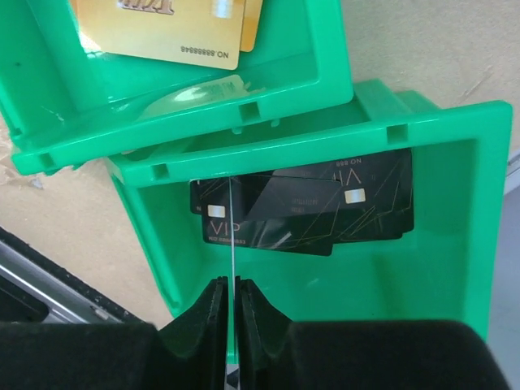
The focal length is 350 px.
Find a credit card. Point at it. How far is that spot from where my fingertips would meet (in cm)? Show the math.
Where the fingertips would meet: at (231, 286), depth: about 14.6 cm
Credit card: at (186, 32), depth: about 17.8 cm
Forward = object depth - fingertip depth = 17.8 - 14.6 = 3.2 cm
Right of the fingertips: about -2.3 cm
Down from the fingertips: about -12.1 cm
Distance = sqrt(forward^2 + right^2 + down^2) = sqrt(3.2^2 + (-2.3)^2 + (-12.1)^2) = 12.7 cm
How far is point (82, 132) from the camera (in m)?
0.15
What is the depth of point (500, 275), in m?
0.23
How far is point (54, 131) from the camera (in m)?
0.19
